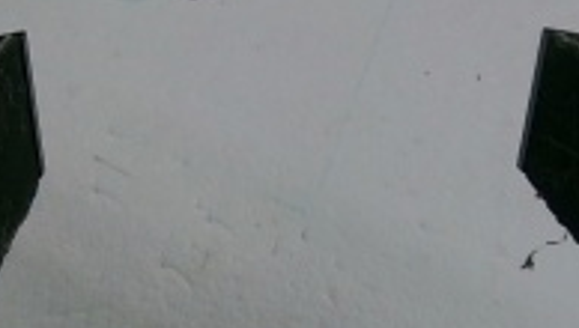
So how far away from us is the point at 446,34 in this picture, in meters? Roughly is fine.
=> It's 0.26 m away.
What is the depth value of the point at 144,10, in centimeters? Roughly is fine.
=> Roughly 23 cm from the viewpoint.
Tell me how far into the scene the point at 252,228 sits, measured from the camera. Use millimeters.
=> It's roughly 190 mm from the lens.
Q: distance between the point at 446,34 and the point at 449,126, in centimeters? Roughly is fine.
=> 5 cm or so.
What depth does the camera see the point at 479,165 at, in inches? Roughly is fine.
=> Depth: 9 in.
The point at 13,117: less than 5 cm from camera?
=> no
